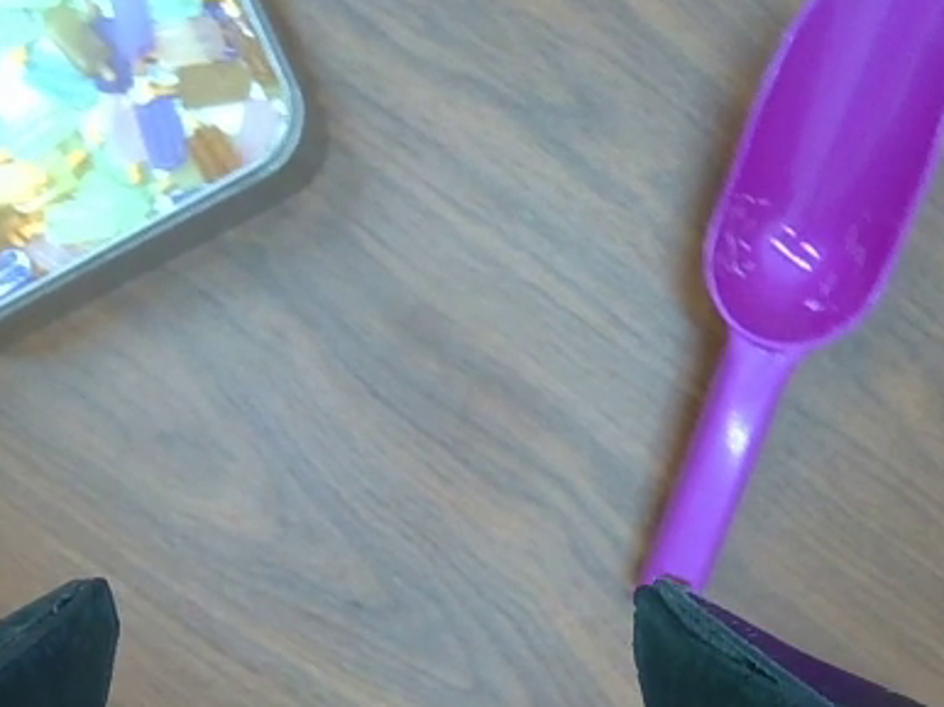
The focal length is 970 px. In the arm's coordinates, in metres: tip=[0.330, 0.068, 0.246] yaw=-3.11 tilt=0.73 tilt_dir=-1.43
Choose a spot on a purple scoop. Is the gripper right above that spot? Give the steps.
Purple scoop: at (827, 150)
Spot straight below the gripper: (435, 438)
Gap right in the picture ≈ 0.132 m
Gap up in the picture ≈ 0.101 m
Picture right, in the arm's axes = (cos(yaw), sin(yaw)) = (cos(-3.11), sin(-3.11)) = (-1.000, -0.032)
Picture up, in the arm's axes = (-sin(yaw), cos(yaw)) = (0.032, -1.000)
Move = gap right × picture right + gap up × picture up = 0.132 × (-1.000, -0.032) + 0.101 × (0.032, -1.000) = (-0.129, -0.105) m
Goal = tip + move = (0.330, 0.068) + (-0.129, -0.105) = (0.201, -0.037) m
Length of the move = √((-0.129)² + (-0.105)²) = 0.166 m
Lined up (within 0.02 m)? 0.166 ≥ 0.02, so no
